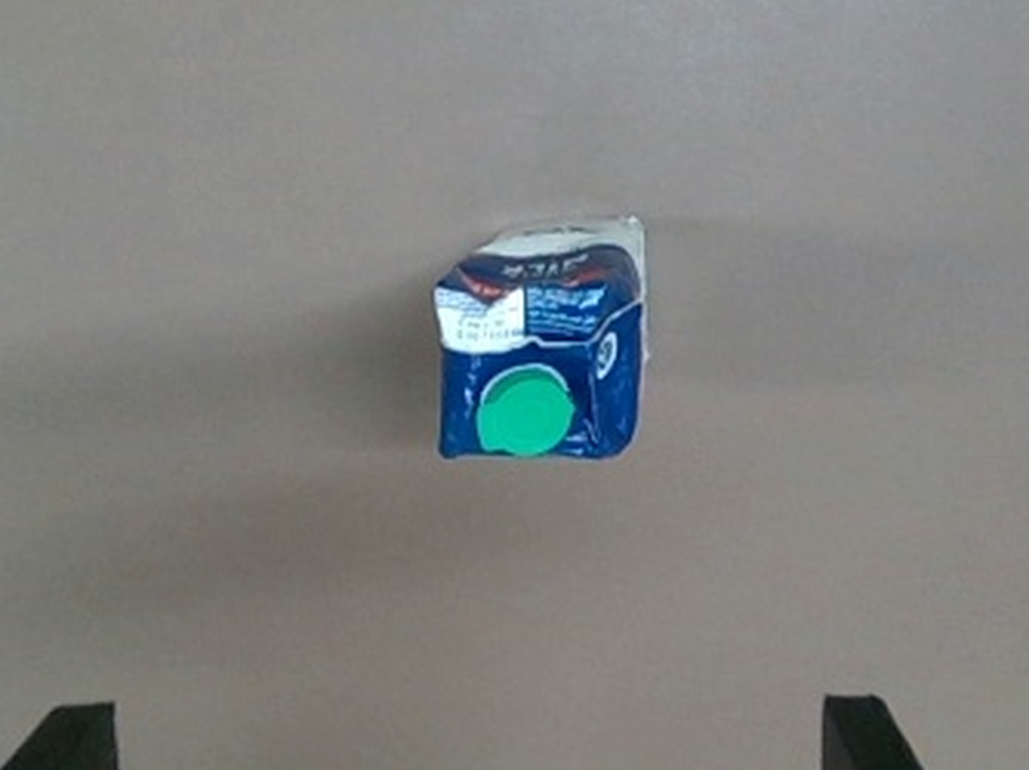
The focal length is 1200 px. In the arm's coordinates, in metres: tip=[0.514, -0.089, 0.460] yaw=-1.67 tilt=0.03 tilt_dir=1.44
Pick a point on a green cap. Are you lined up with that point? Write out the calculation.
Green cap: at (525, 411)
Spot straight below the gripper: (534, 369)
Offset right in the image: about -0.003 m
Offset up in the image: about -0.015 m
Image right, in the arm's axes = (cos(yaw), sin(yaw)) = (cos(-1.67), sin(-1.67)) = (-0.099, -0.995)
Image up, in the arm's axes = (-sin(yaw), cos(yaw)) = (0.995, -0.099)
Move = offset right * image right + offset up * image up = -0.003 * (-0.099, -0.995) + (-0.015) * (0.995, -0.099) = (-0.015, 0.004) m
Target = tip + move = (0.514, -0.089) + (-0.015, 0.004) = (0.499, -0.085) m
Distance to move = sqrt((-0.015)^2 + 0.004^2) = 0.016 m
Lined up (within 0.02 m)? 0.016 < 0.02, so yes
